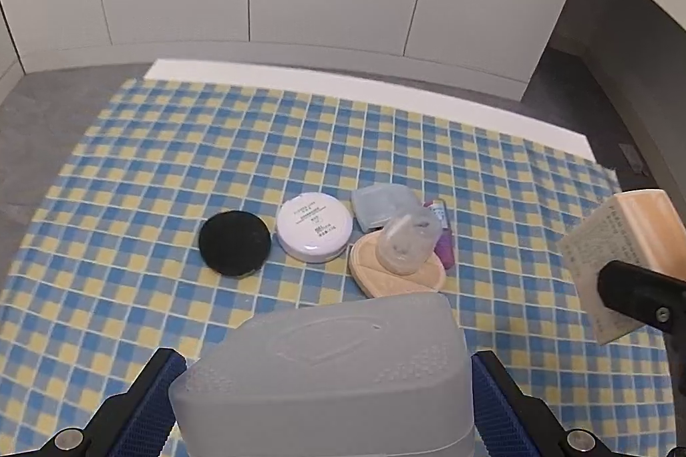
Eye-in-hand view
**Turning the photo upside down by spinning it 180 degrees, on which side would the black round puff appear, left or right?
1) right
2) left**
1

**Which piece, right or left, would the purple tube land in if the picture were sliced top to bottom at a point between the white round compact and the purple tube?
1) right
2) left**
1

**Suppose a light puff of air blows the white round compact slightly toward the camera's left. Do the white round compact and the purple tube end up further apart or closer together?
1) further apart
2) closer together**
1

